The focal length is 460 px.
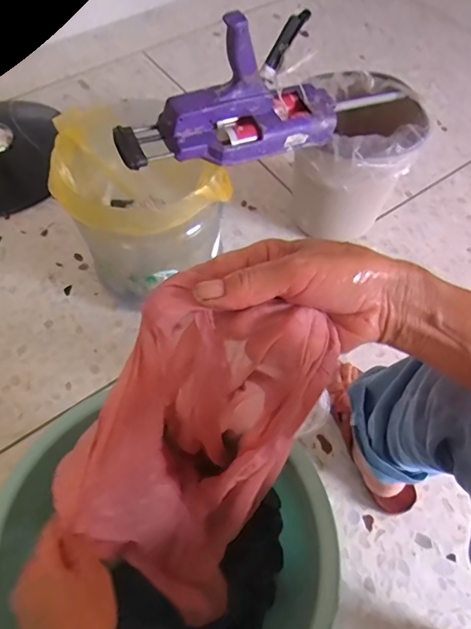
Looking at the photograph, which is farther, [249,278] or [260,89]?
[260,89]

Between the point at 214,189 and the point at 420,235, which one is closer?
the point at 214,189

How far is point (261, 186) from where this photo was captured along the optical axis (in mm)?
1087

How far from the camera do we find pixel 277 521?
554mm

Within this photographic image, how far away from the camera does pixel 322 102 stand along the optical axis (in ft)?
2.39

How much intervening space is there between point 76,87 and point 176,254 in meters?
0.83

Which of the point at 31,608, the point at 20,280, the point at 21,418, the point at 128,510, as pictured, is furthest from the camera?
the point at 20,280

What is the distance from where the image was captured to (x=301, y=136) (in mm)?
711

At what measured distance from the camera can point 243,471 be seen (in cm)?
36.8

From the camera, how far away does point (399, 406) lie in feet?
1.60

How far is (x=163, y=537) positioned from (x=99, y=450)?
0.15m

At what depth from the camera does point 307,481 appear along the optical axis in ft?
1.45

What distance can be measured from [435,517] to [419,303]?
1.905ft

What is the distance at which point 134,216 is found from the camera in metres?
0.66

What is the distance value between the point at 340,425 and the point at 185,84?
3.366 feet

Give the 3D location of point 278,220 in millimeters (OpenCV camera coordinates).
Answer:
(99, -218, 1066)

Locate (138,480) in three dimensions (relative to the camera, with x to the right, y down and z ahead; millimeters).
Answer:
(-84, 143, 393)

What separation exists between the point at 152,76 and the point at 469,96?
91.8 cm

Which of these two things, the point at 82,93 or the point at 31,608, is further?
the point at 82,93

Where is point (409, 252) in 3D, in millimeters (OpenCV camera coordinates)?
(367, -130, 966)

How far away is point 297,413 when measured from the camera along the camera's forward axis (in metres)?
0.31

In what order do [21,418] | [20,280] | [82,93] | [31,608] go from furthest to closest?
[82,93] → [20,280] → [21,418] → [31,608]

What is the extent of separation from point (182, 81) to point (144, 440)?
1202mm
